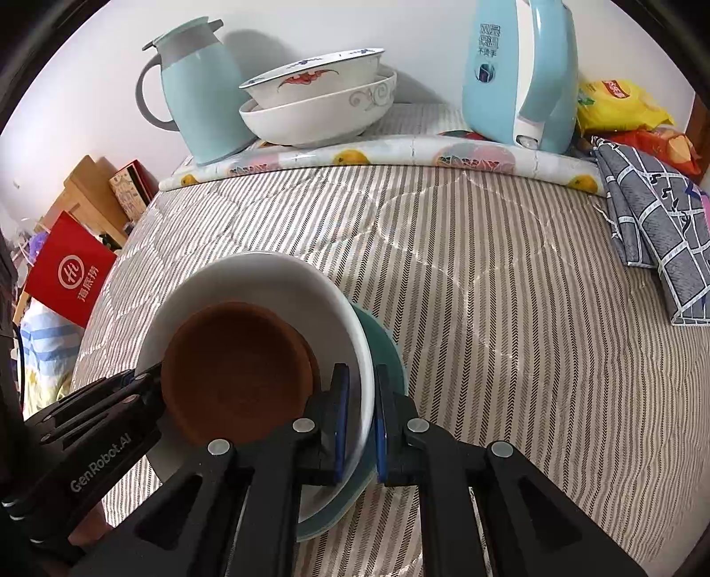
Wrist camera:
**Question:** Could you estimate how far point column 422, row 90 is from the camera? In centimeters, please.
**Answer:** 31.6 cm

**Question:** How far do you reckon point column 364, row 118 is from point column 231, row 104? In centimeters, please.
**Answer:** 21.0 cm

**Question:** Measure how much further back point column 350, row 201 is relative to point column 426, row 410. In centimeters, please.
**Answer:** 9.0 cm

